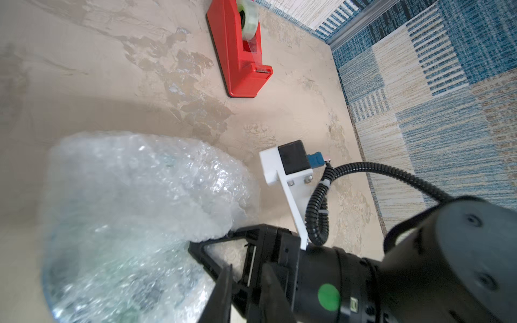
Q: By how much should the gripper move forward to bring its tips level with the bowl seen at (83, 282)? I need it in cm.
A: 1.5 cm
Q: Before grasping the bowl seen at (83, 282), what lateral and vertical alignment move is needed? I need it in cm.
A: left 11.8 cm; down 4.4 cm
